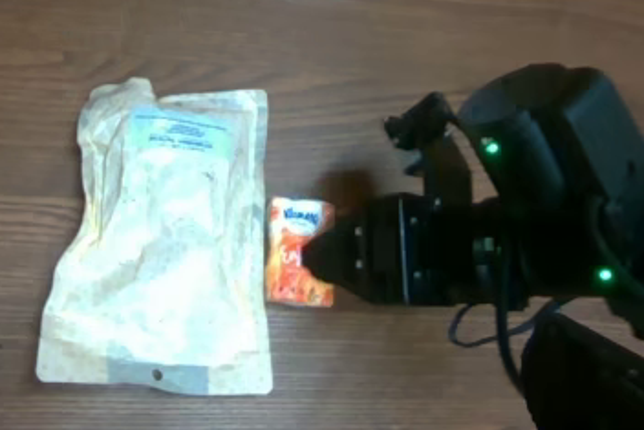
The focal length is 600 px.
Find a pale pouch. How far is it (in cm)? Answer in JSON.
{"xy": [154, 311], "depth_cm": 39.9}
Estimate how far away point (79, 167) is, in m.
0.451
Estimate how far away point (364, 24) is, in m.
0.555
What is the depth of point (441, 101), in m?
0.388
